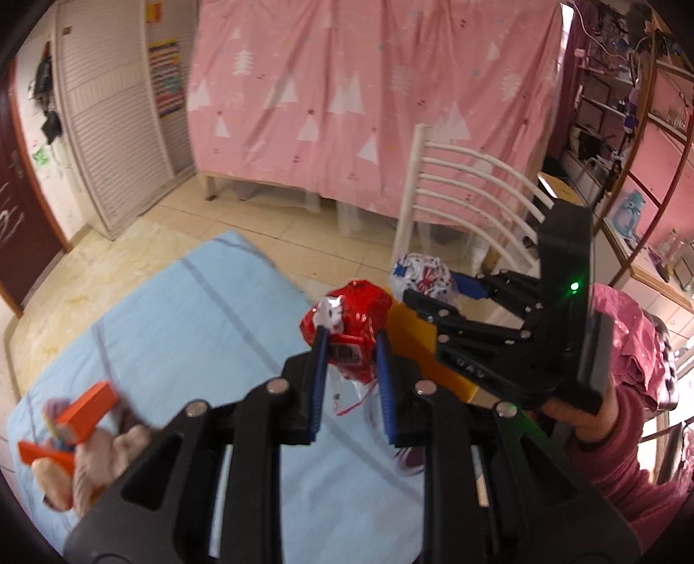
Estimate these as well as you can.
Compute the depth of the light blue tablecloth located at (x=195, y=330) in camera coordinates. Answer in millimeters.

That's 243 millimeters.

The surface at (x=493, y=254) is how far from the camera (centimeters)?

It's 130.5 centimeters away.

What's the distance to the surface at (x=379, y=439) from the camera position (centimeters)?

About 18.4 centimeters.

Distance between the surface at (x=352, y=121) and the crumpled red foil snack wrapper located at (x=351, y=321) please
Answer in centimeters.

About 123.8 centimeters.

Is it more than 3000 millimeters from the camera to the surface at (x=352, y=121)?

no

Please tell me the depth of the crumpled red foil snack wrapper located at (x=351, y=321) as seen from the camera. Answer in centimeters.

That's 12.2 centimeters.

